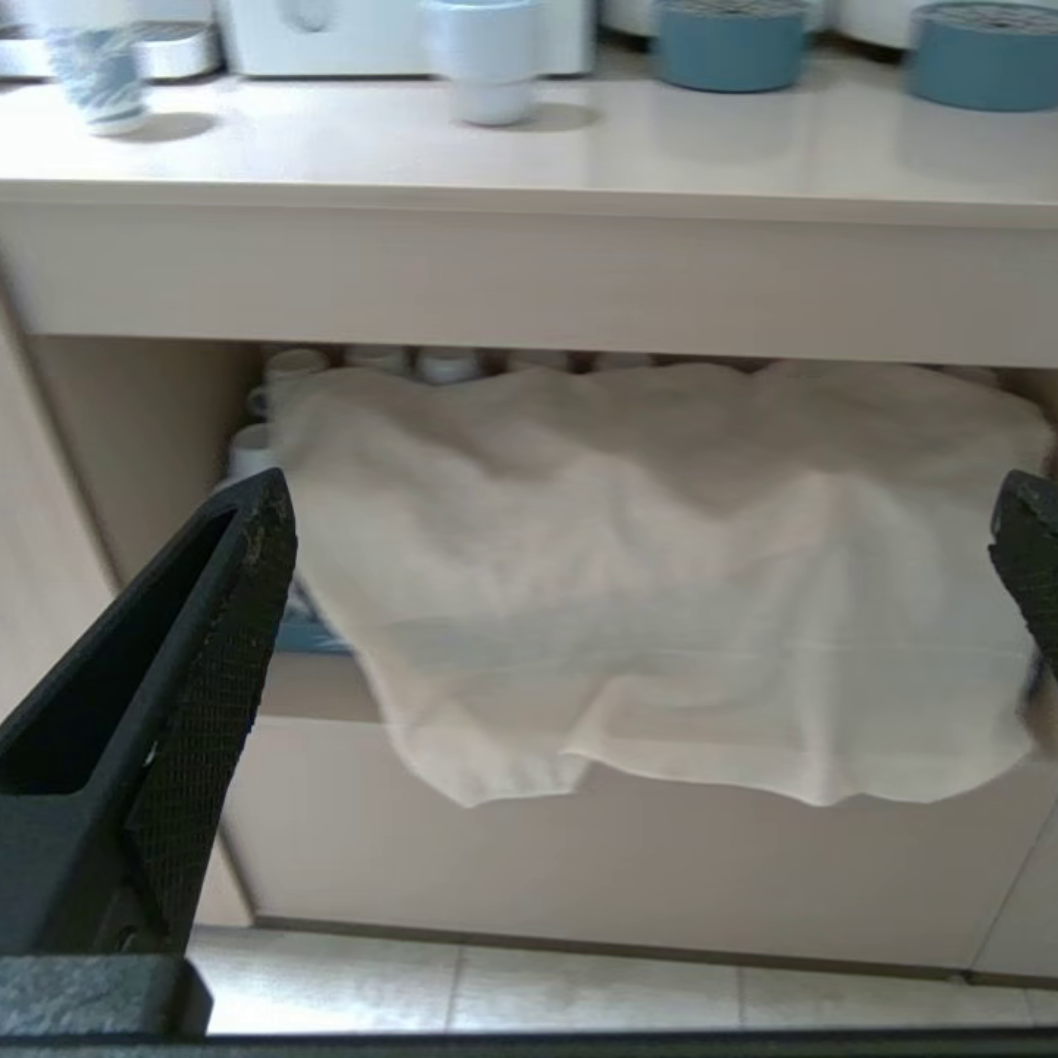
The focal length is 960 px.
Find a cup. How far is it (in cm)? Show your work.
Pixel: (490, 63)
Edges: (429, 63), (540, 63)
Span in pixels = 540 - 429 = 111 px
Physical span ~ 7.3 cm
Distance = focal length * physical span / span in pixels = 960 * 7.3 / 111 = 63.1 cm
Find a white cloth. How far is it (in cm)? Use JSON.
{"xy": [647, 563], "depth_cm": 84.2}
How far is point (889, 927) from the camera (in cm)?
102.2
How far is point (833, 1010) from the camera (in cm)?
106.0
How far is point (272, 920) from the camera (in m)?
1.128
